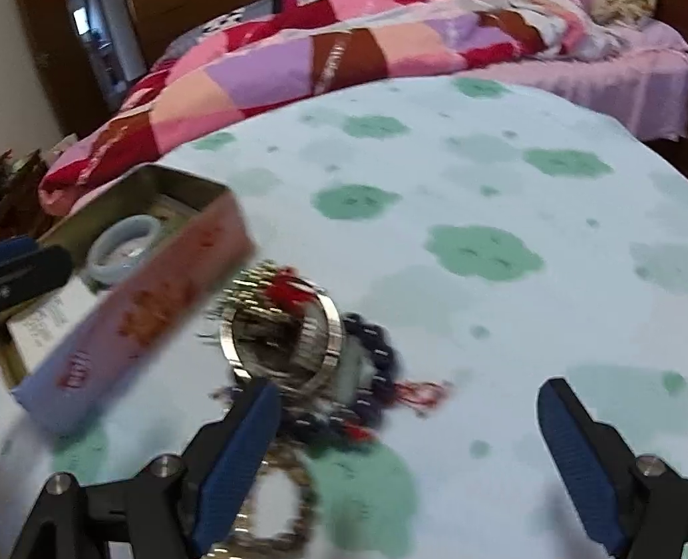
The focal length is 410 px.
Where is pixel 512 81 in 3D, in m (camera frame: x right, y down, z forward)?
(0.394, -0.484, 0.843)

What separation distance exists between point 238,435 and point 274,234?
0.217 metres

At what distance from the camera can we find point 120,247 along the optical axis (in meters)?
0.323

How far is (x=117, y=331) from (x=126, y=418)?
0.164 feet

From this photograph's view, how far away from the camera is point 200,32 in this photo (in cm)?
160.9

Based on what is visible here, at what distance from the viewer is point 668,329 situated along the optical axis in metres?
0.156

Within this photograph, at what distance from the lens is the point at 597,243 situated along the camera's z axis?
0.212 meters

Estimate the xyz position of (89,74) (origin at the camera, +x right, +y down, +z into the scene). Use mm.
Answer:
(-2547, -1928, 3017)

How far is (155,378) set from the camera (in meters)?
0.219

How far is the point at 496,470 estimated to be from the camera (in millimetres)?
142

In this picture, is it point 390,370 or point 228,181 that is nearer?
point 390,370

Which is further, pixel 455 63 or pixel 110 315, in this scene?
pixel 455 63

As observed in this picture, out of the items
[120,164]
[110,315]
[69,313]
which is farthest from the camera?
[120,164]

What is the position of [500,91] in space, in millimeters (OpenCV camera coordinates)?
(160, -200, 375)

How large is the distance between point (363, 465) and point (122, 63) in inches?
191.78

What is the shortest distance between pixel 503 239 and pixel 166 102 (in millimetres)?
898

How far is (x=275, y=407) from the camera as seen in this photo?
0.367 feet

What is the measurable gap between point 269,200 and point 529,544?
294 mm

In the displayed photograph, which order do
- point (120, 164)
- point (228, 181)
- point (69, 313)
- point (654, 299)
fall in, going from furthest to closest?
point (120, 164) → point (228, 181) → point (69, 313) → point (654, 299)

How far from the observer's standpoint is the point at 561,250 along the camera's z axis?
8.49 inches

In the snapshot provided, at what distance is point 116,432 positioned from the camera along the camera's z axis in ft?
0.639

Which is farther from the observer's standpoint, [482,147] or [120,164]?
[120,164]

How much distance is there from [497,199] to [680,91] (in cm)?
124.0
